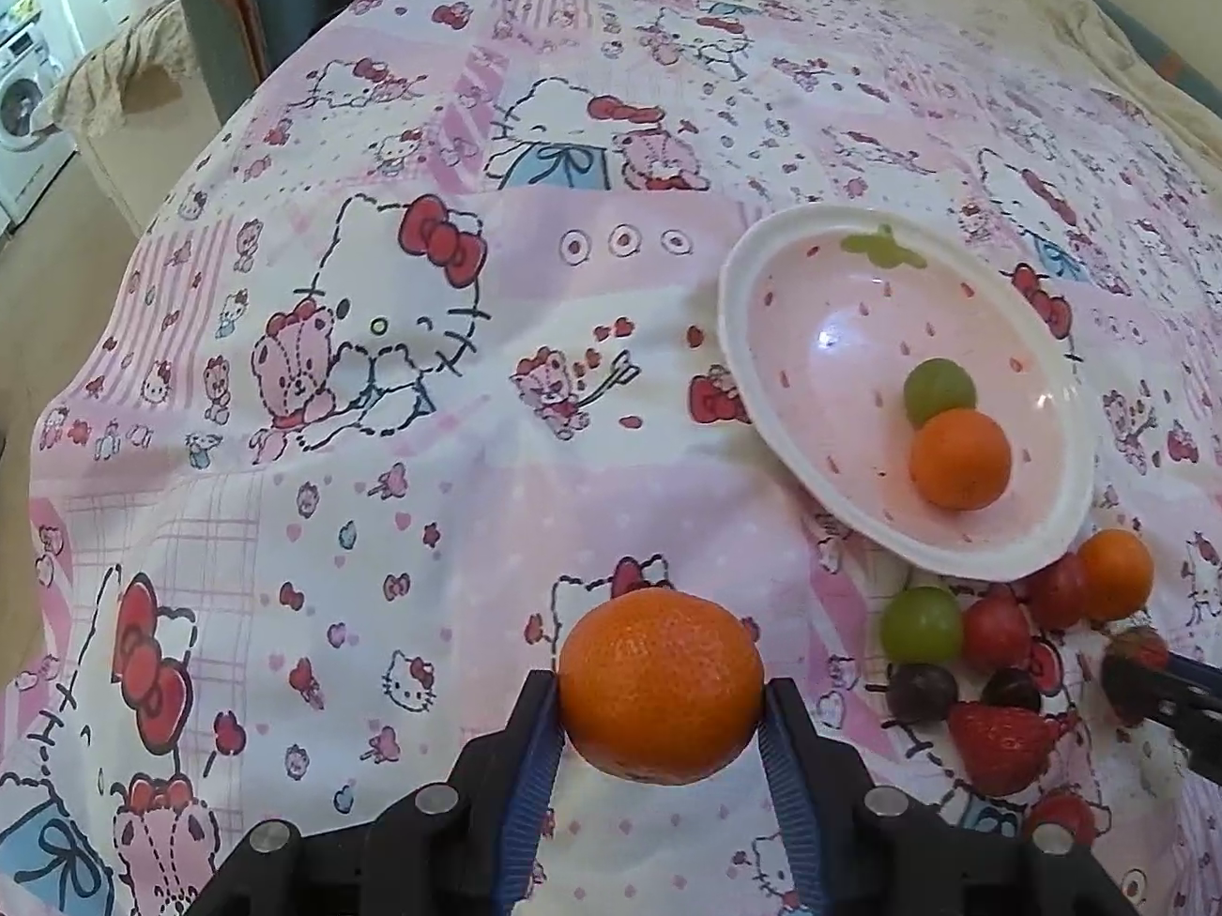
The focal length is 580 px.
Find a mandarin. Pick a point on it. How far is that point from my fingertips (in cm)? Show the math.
Where the fingertips would meet: at (658, 695), depth ~ 13.1 cm
Mandarin: at (657, 672), depth ~ 10.2 cm
Forward = object depth - fingertip depth = 10.2 - 13.1 = -2.9 cm
Right of the fingertips ~ 0.0 cm
Down from the fingertips ~ -1.2 cm
Total distance = sqrt(forward**2 + right**2 + down**2) = sqrt((-2.9)**2 + 0.0**2 + (-1.2)**2) = 3.1 cm
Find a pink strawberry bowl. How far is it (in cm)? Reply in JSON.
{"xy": [834, 299], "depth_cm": 25.6}
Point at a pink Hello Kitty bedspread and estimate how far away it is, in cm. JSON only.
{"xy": [402, 397], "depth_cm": 19.3}
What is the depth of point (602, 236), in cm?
23.0
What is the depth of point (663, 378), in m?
0.217
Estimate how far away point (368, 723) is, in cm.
15.6
